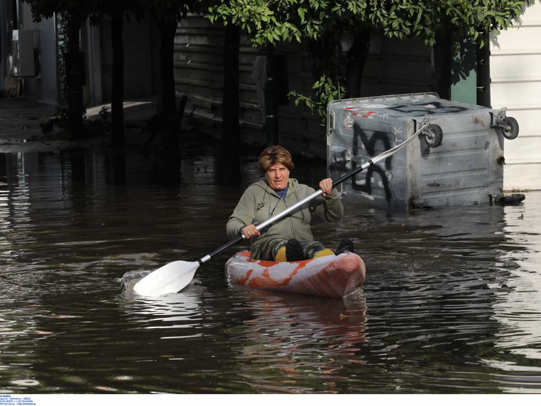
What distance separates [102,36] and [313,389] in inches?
1051

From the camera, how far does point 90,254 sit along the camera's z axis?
1074cm

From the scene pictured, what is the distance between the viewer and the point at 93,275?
9.66 meters

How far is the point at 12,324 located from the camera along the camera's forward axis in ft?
25.4

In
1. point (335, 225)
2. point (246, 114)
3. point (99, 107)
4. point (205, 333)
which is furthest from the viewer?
point (99, 107)

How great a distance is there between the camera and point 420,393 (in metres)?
5.72

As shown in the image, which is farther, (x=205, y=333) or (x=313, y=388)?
(x=205, y=333)

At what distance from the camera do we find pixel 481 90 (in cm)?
1446

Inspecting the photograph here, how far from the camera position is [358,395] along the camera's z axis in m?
5.70

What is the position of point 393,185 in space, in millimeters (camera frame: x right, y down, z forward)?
(1427, -208, 12976)

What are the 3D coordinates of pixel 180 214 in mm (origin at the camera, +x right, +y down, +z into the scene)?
(-1079, 133, 13407)

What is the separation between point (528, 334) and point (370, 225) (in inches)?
206

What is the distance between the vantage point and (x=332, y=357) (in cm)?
662

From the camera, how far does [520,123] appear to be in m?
14.2

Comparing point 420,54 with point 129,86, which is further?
point 129,86

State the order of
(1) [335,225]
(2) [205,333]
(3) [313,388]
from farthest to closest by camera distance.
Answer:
(1) [335,225] → (2) [205,333] → (3) [313,388]

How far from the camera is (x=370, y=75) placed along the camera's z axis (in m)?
17.2

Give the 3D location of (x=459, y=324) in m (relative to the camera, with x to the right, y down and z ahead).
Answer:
(1.25, 0.80, 7.41)

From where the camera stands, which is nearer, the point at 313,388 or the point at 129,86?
the point at 313,388

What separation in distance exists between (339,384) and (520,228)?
6103 millimetres

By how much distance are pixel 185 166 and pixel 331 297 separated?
35.1ft

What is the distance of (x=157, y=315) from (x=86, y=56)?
2535cm

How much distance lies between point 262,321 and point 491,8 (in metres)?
7.04
